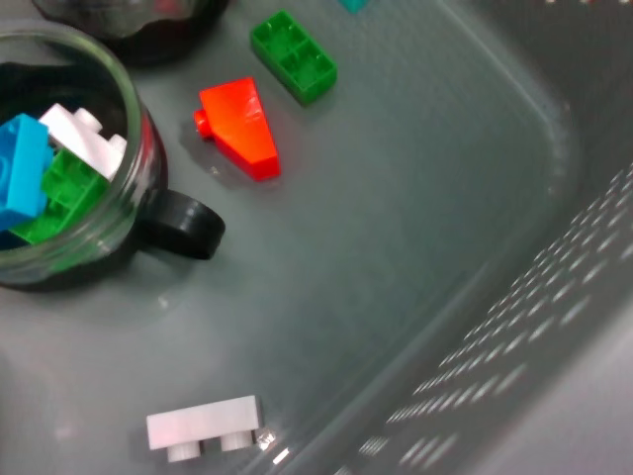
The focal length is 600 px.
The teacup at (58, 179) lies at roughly 7.6 in from the camera.
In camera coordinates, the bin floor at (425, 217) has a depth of 8.2 in.
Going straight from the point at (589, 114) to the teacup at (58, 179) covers 7.0 in.
